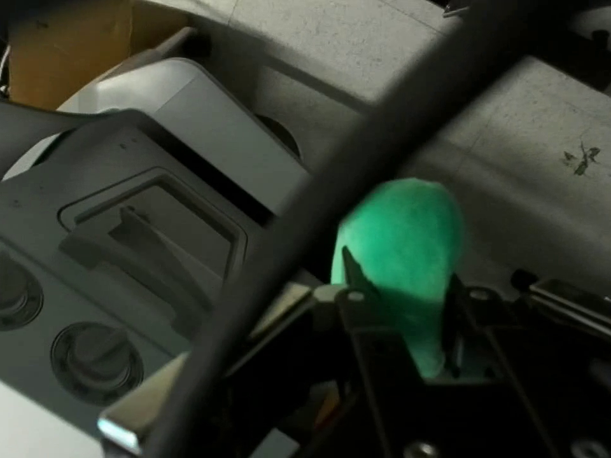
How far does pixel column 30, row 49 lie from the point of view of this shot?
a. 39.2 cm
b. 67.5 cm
b
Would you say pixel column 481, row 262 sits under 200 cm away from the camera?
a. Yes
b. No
a
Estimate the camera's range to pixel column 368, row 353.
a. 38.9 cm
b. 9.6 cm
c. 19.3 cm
b
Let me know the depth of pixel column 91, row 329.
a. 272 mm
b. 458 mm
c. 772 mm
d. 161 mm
a
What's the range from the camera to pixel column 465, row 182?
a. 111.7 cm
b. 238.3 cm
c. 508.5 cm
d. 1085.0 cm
a
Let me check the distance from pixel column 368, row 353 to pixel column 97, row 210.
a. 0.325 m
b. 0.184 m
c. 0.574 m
a
